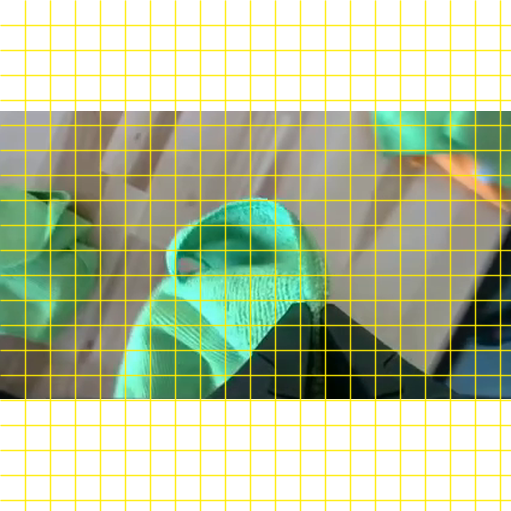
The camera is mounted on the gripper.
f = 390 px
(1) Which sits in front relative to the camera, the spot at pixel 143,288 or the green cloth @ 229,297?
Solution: Should be the green cloth @ 229,297.
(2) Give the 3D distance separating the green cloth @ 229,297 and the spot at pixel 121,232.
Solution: They're about 252 mm apart.
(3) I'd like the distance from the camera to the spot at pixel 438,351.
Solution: That's 377 mm.
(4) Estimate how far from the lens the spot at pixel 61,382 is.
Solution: It's 369 mm away.
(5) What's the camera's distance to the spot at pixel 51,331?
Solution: 343 mm.
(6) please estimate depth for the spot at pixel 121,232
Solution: Close to 352 mm.
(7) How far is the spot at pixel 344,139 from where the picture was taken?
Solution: Its depth is about 346 mm.
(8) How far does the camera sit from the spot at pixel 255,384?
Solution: Estimated at 63 mm.
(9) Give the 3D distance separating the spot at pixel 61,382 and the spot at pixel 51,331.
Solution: ~58 mm
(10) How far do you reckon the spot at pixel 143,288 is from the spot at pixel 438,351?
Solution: Somewhere around 290 mm.
